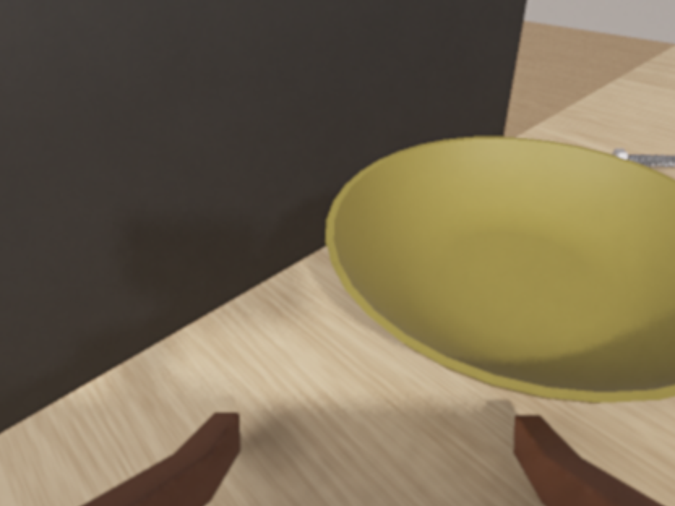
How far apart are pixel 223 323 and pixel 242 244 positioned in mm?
344

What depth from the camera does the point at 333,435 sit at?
14.4cm

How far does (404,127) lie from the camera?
62.4 cm

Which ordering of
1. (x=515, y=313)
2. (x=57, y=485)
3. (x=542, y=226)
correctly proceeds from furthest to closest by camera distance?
(x=542, y=226) > (x=515, y=313) > (x=57, y=485)

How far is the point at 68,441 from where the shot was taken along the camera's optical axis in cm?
15.2

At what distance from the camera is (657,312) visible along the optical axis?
16.1 cm

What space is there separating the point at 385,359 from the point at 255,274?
0.410 m

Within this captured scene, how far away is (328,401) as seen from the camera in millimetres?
154

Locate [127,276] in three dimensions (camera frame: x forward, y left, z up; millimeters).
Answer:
(448, 200, -23)

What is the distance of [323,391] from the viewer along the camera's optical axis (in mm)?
158

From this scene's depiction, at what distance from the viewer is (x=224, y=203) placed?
484 mm

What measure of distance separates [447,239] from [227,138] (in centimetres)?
30.7

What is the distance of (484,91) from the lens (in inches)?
28.33

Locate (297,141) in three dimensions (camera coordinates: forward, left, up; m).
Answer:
(0.511, 0.044, 0.126)

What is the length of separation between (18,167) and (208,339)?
270 millimetres

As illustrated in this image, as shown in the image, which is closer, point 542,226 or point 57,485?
point 57,485

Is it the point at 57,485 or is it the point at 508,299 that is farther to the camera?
the point at 508,299
